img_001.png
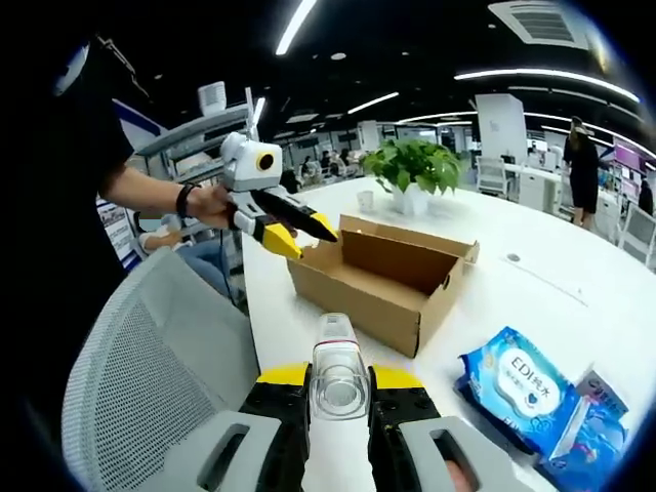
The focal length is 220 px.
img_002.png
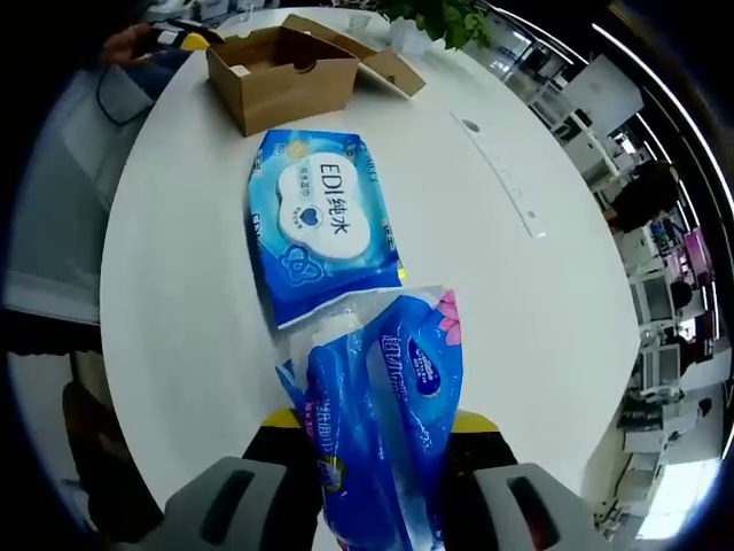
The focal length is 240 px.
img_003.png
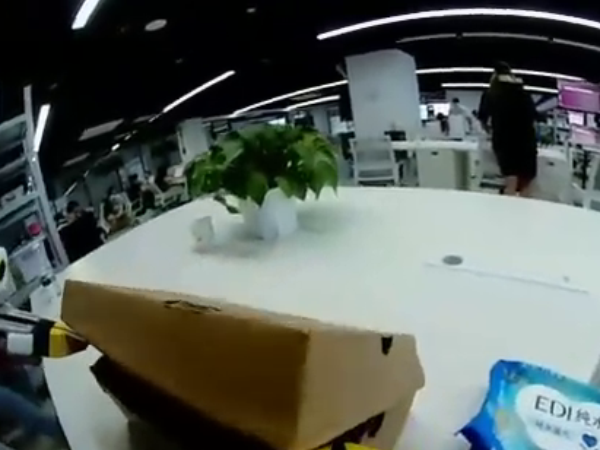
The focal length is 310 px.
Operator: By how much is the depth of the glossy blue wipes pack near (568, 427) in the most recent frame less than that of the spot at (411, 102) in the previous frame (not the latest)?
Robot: 0.208 m
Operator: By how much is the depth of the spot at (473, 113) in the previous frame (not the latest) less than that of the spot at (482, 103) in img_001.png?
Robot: 3.050 m
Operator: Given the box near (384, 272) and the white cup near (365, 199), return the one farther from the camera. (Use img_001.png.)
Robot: the white cup
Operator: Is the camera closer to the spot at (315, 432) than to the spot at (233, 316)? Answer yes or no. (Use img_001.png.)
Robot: yes
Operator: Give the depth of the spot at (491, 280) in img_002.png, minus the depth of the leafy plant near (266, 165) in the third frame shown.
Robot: -0.439 m
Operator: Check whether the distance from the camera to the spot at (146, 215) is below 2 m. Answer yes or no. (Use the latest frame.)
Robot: no
